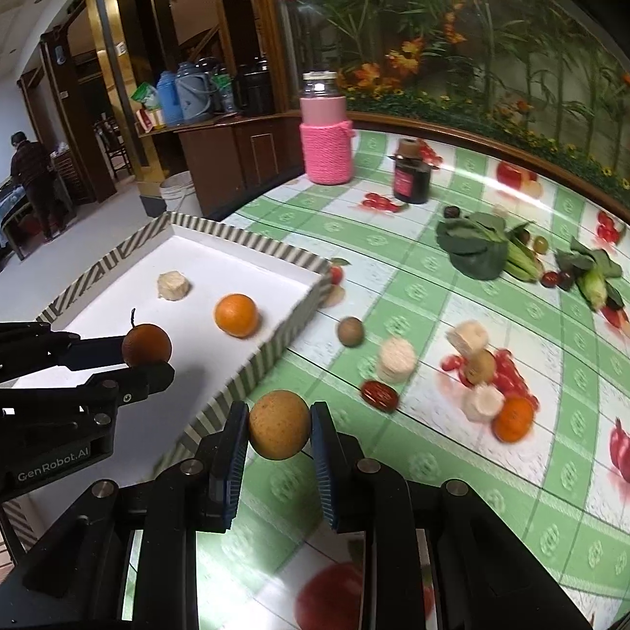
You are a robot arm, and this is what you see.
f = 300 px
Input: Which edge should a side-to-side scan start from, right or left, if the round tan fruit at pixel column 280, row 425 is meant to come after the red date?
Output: Right.
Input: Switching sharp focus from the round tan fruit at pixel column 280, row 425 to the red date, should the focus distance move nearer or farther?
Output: Farther.
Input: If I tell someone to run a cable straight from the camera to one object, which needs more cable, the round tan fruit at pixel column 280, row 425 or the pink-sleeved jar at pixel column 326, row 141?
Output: The pink-sleeved jar.
